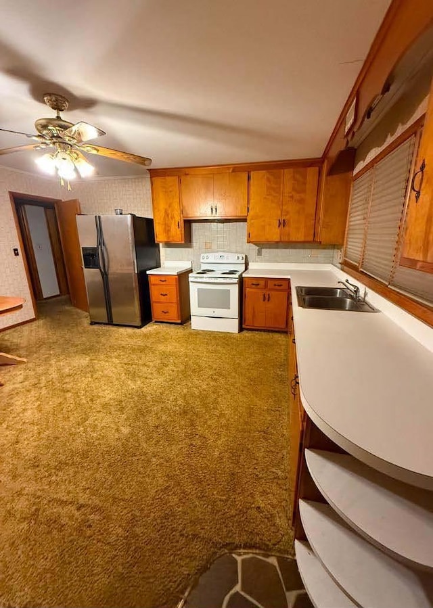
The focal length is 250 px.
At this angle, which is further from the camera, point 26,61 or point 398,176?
point 398,176

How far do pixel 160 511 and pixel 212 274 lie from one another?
270cm

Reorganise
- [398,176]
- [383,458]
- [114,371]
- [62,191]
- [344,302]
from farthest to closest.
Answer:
[62,191]
[114,371]
[344,302]
[398,176]
[383,458]

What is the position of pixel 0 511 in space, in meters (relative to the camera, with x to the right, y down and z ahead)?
(-1.13, 1.08, 1.28)

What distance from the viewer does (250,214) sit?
3.43 m

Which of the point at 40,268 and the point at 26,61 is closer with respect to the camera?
the point at 26,61

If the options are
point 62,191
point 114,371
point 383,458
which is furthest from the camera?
point 62,191

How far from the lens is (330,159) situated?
2.67 meters

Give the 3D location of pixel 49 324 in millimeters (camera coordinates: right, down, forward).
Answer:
(-2702, 328, 3957)

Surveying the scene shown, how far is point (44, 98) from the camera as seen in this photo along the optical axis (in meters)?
1.67

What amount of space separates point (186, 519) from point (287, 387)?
1.34 meters

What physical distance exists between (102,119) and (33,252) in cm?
423

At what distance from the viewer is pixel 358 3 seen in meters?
1.01

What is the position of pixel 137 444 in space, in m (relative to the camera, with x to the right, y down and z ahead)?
(-0.54, 0.96, 1.67)

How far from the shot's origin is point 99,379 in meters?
2.43

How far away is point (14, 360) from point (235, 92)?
11.0ft

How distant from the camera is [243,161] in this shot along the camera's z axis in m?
3.22

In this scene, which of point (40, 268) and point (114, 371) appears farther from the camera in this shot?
point (40, 268)

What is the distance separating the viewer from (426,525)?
63 cm

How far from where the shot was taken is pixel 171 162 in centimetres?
327

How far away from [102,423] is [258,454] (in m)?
1.18

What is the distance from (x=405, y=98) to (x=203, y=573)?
9.09 ft

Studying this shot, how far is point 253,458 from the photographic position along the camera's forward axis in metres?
1.55
